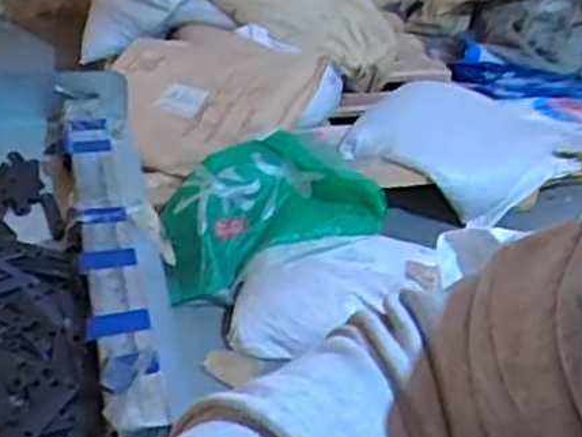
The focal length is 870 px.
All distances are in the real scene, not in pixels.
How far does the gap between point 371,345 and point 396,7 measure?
2.611m

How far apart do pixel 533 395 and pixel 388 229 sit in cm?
160.6

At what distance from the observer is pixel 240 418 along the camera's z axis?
304 millimetres

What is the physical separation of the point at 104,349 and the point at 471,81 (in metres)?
2.316

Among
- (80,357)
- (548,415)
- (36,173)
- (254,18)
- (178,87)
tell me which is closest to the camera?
(548,415)

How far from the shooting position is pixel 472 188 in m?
2.131

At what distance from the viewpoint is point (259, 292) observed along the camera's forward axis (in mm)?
1718

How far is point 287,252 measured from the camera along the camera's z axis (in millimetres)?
1776

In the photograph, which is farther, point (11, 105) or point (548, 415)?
point (11, 105)

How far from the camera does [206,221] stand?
5.961 feet

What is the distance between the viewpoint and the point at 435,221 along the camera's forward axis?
1.980 meters

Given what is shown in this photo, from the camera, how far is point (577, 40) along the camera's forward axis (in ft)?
9.110

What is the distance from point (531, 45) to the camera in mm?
2799

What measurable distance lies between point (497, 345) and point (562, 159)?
2.019 m

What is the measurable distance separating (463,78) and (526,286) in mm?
2389

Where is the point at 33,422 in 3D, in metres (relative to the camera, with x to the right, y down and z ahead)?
(-0.121, 0.096, 0.405)

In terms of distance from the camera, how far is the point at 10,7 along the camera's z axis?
277.1 centimetres

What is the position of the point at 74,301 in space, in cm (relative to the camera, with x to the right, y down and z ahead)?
(-12.0, 4.6, 47.8)

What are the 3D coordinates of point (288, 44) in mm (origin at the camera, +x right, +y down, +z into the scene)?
(-5, -451, 2247)

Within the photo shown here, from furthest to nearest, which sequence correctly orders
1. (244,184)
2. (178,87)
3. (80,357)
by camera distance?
(178,87), (244,184), (80,357)

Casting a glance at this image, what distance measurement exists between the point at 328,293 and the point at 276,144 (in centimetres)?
40.4

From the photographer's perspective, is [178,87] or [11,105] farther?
[178,87]

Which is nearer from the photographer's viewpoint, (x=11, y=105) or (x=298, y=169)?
(x=11, y=105)
